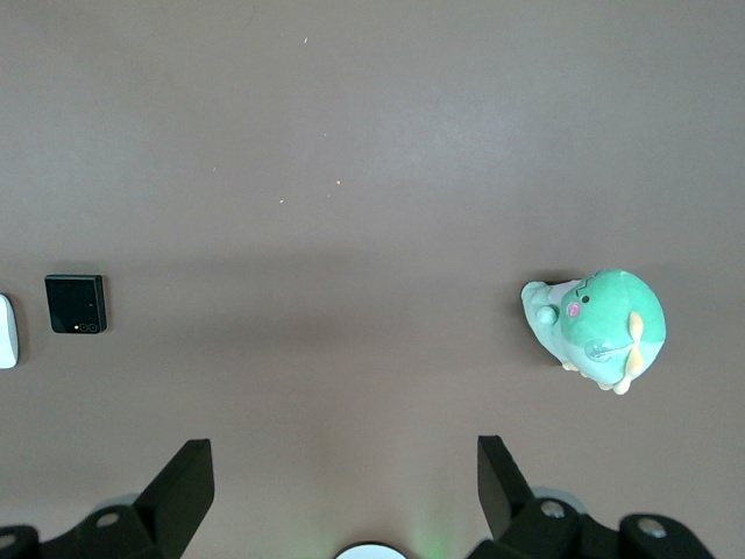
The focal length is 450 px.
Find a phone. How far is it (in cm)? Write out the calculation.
Position in the image: (76, 303)
Opposite edges: (75, 275), (75, 333)
Size in pixels = 333 − 275 = 58 px
Real size ≈ 8.5 cm
Distance = focal length × real size / size in pixels = 450 × 8.5 / 58 = 65.9 cm
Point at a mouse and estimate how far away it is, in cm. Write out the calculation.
Position in the image: (6, 331)
Opposite edges: (9, 301), (9, 368)
Size in pixels = 368 − 301 = 67 px
Real size ≈ 10.0 cm
Distance = focal length × real size / size in pixels = 450 × 10.0 / 67 = 67.2 cm
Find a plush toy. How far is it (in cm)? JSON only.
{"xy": [595, 327], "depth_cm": 46.4}
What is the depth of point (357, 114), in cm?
58.4
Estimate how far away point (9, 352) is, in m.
0.641
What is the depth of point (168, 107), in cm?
58.7
